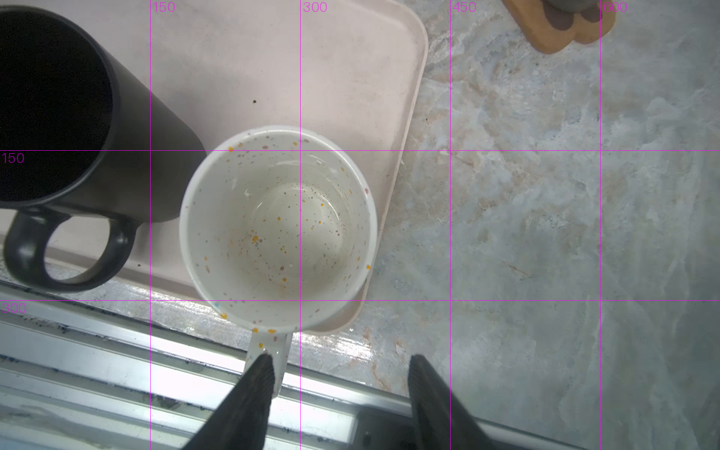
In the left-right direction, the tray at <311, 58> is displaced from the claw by 2.2 cm to the left.
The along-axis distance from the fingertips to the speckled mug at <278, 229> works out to 12.0 cm.
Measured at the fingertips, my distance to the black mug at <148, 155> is 13.7 cm.
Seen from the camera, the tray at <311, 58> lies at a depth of 21.8 cm.
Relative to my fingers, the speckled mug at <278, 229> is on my left.
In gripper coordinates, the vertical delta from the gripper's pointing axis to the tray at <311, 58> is 11.0 cm up.
